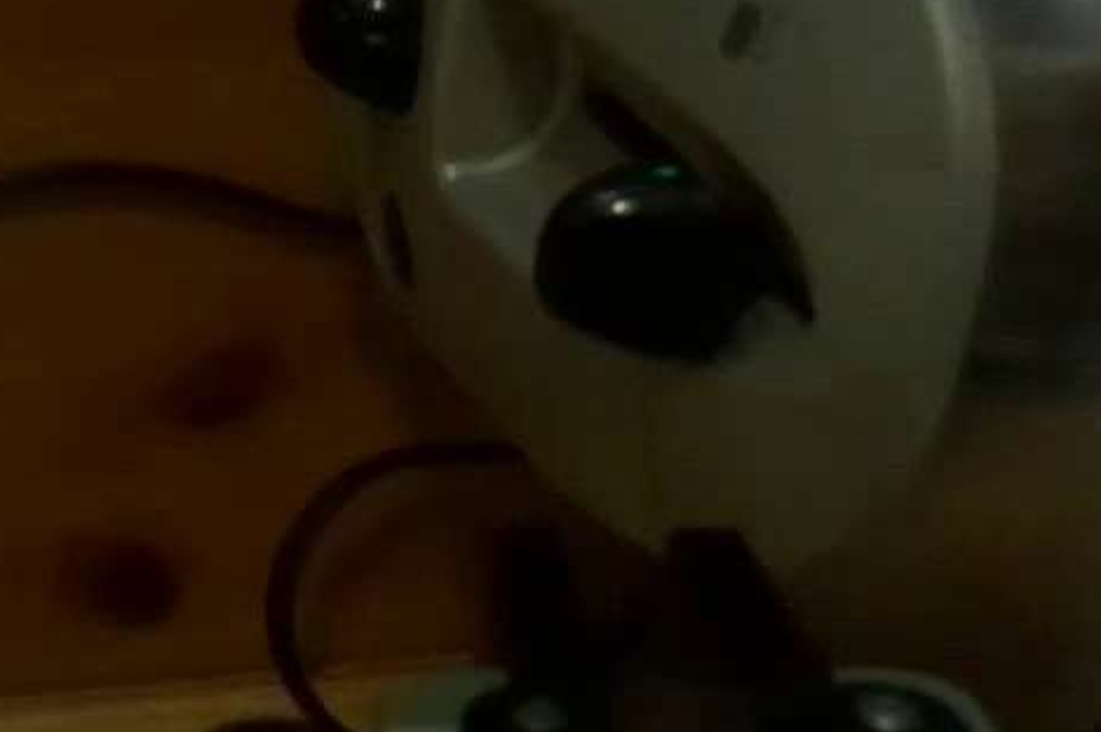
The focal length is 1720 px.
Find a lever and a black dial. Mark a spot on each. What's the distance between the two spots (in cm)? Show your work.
Lever: at (656, 261), depth: about 17.9 cm
Black dial: at (367, 29), depth: about 24.8 cm
Gap in the image plane: about 4.9 cm
Depth gap = 24.8 - 17.9 = 6.9 cm
Total distance = sqrt(gap in the image plane^2 + depth gap^2) = sqrt(4.9^2 + 6.9^2) = 8.5 cm
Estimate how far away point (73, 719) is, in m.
0.390
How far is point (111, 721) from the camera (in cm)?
39.0
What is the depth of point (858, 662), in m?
0.198
